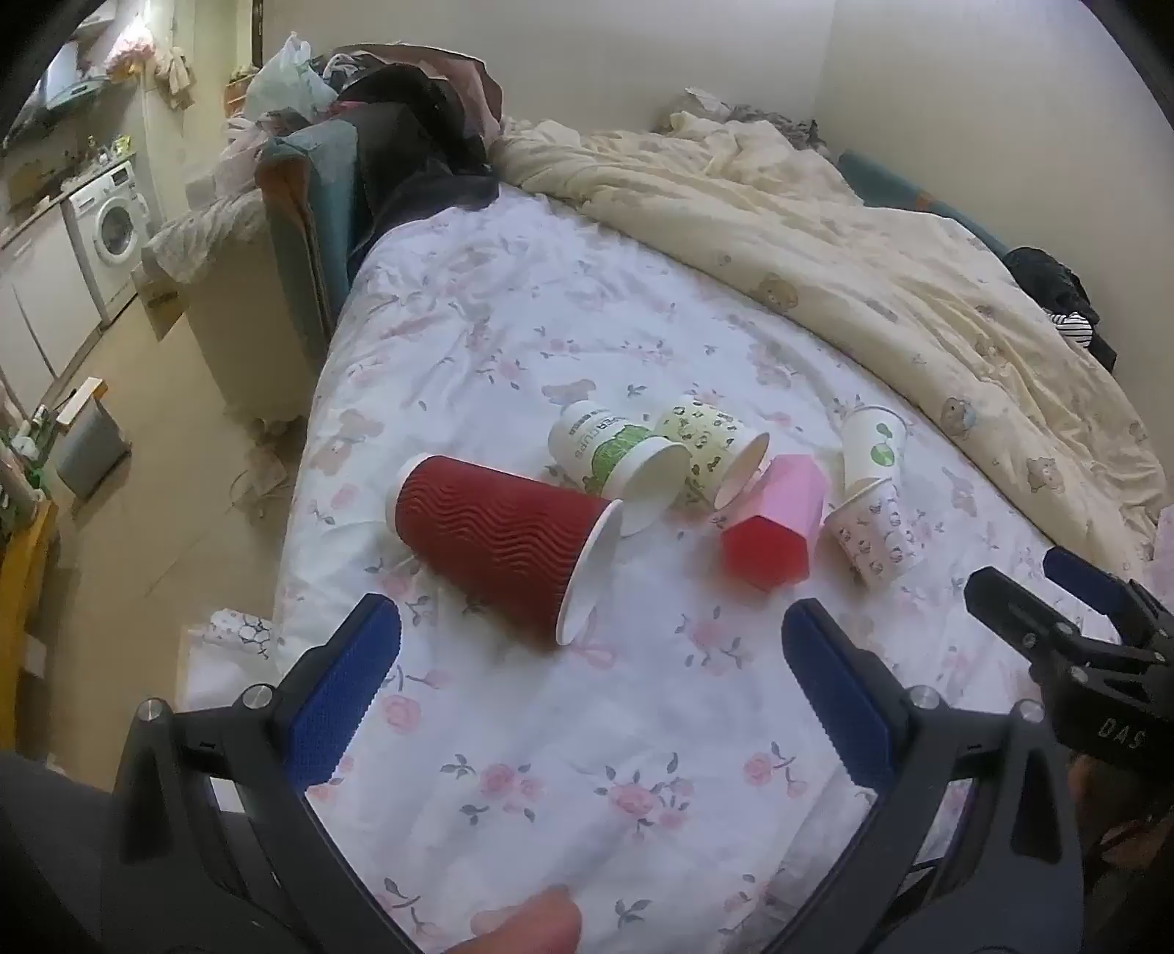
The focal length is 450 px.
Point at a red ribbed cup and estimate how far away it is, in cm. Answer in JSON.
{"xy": [499, 546], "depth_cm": 22.4}
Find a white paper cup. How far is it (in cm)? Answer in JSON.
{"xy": [873, 448], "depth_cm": 34.0}
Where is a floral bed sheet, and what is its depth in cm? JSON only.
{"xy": [558, 771], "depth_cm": 20.2}
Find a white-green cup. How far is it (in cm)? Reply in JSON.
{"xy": [610, 452], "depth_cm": 28.4}
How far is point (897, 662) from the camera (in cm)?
26.1
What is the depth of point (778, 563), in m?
0.282
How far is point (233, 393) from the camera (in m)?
0.753
